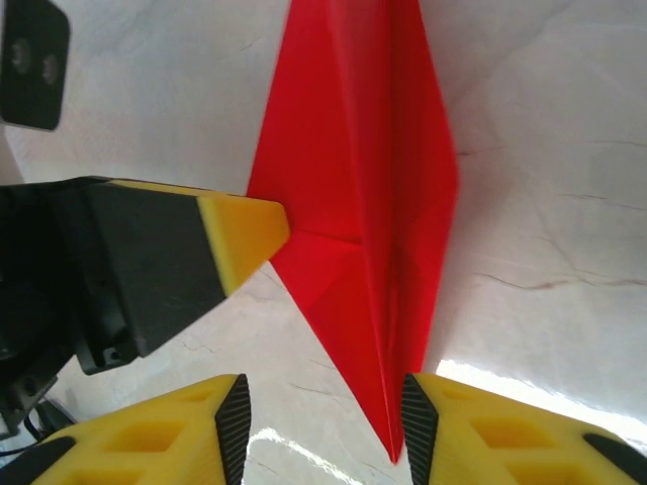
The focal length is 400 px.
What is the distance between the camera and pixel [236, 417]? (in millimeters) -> 81 millimeters.
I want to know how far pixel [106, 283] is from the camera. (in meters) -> 0.131 meters, roughly.
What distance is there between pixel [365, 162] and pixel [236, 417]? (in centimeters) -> About 10.4 centimeters apart.
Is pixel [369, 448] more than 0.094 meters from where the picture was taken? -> yes
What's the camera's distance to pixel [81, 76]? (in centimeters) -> Somewhere near 31.3 centimeters.
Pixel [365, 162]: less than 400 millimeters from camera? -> yes
